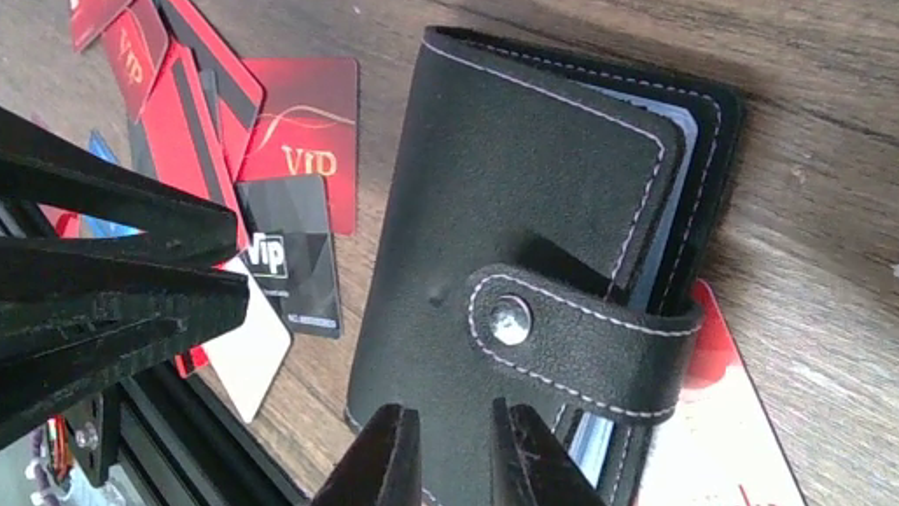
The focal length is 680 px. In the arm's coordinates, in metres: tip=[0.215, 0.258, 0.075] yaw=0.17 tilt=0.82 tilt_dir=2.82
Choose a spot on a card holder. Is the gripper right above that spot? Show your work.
Card holder: at (537, 184)
Where the gripper would land: (608, 372)
Error right in the image ≈ -0.020 m
Error up in the image ≈ 0.033 m
Image right, in the arm's axes = (cos(yaw), sin(yaw)) = (cos(0.17), sin(0.17)) = (0.986, 0.169)
Image up, in the arm's axes = (-sin(yaw), cos(yaw)) = (-0.169, 0.986)
Move = error right * image right + error up * image up = -0.020 * (0.986, 0.169) + 0.033 * (-0.169, 0.986) = (-0.025, 0.029) m
New position = tip + move = (0.215, 0.258) + (-0.025, 0.029) = (0.190, 0.287) m
Length of the move = sqrt((-0.025)^2 + 0.029^2) = 0.038 m
Lined up (within 0.02 m)? 0.038 >= 0.02, so no
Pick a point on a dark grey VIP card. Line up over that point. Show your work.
Dark grey VIP card: at (289, 258)
Where the gripper would land: (608, 372)
Error right in the image ≈ -0.138 m
Error up in the image ≈ 0.001 m
Image right, in the arm's axes = (cos(yaw), sin(yaw)) = (cos(0.17), sin(0.17)) = (0.986, 0.169)
Image up, in the arm's axes = (-sin(yaw), cos(yaw)) = (-0.169, 0.986)
Move = error right * image right + error up * image up = -0.138 * (0.986, 0.169) + 0.001 * (-0.169, 0.986) = (-0.136, -0.022) m
New position = tip + move = (0.215, 0.258) + (-0.136, -0.022) = (0.079, 0.236) m
Length of the move = sqrt((-0.136)^2 + (-0.022)^2) = 0.138 m
Lined up before the move (within 0.02 m)? 0.138 >= 0.02, so no
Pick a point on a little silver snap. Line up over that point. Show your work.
Little silver snap: at (509, 319)
Where the gripper would land: (608, 372)
Error right in the image ≈ -0.020 m
Error up in the image ≈ 0.007 m
Image right, in the arm's axes = (cos(yaw), sin(yaw)) = (cos(0.17), sin(0.17)) = (0.986, 0.169)
Image up, in the arm's axes = (-sin(yaw), cos(yaw)) = (-0.169, 0.986)
Move = error right * image right + error up * image up = -0.020 * (0.986, 0.169) + 0.007 * (-0.169, 0.986) = (-0.021, 0.004) m
New position = tip + move = (0.215, 0.258) + (-0.021, 0.004) = (0.194, 0.262) m
Length of the move = sqrt((-0.021)^2 + 0.004^2) = 0.021 m
Lined up before the move (within 0.02 m)? 0.021 >= 0.02, so no
